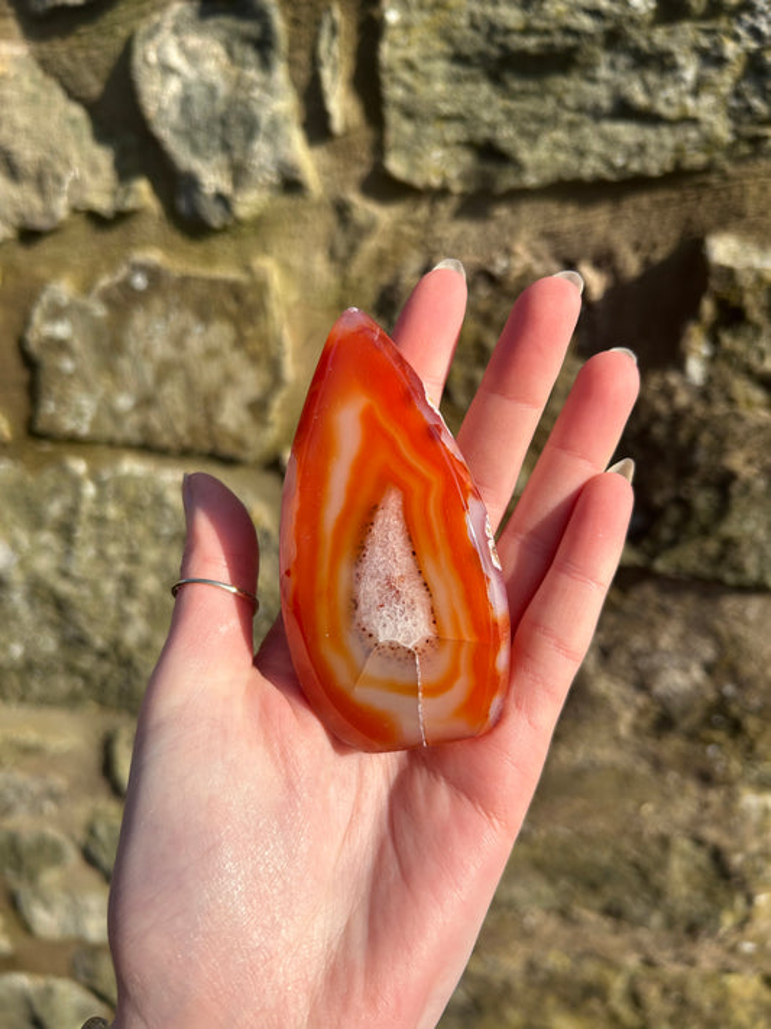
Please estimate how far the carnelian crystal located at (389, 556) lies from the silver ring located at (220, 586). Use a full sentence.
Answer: Measured point to point, the carnelian crystal located at (389, 556) and the silver ring located at (220, 586) are 0.037 metres apart.
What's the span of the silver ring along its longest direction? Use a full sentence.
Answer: The estimate for the length of the silver ring is 0.019 metres.
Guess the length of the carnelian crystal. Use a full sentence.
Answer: Judging from the image, the carnelian crystal is about 0.093 metres long.
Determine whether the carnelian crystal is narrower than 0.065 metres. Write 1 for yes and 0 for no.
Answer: 1
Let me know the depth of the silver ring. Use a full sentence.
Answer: The camera sees the silver ring at a depth of 0.303 metres.
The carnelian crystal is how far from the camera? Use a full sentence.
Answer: In this image, the depth of the carnelian crystal is roughly 0.302 metres.
